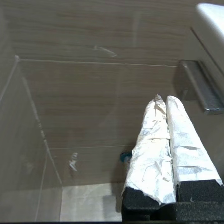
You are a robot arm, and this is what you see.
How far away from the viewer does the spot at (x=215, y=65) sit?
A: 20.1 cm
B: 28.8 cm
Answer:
A
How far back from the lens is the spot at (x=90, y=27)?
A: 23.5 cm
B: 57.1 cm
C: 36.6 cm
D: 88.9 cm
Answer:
C
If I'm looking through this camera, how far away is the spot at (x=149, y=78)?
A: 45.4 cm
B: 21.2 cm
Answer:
A
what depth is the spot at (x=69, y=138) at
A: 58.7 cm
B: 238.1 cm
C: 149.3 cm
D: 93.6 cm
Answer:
A
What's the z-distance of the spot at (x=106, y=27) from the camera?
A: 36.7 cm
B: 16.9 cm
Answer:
A
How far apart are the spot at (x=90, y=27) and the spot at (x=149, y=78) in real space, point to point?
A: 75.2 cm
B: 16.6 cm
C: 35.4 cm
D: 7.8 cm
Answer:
B
